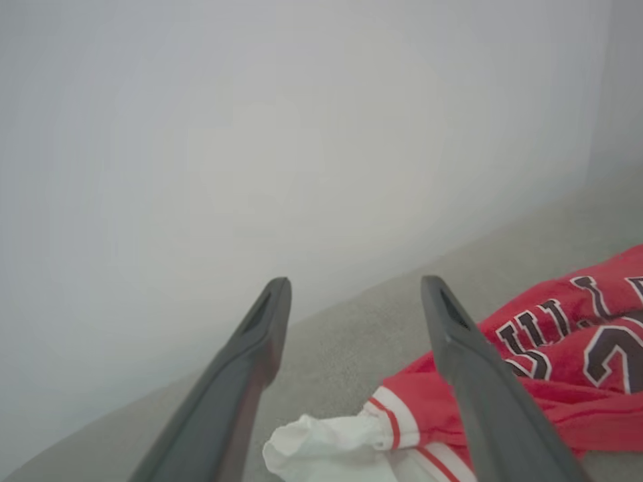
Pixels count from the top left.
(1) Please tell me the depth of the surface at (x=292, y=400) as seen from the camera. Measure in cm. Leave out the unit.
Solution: 26.5
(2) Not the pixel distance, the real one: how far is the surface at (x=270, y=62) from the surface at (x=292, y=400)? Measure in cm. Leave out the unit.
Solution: 32.0
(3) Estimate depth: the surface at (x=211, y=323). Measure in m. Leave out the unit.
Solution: 0.455
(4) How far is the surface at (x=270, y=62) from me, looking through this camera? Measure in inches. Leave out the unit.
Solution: 13.4
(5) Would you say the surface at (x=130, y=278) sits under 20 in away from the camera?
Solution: yes
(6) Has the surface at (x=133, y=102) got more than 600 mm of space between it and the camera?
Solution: no
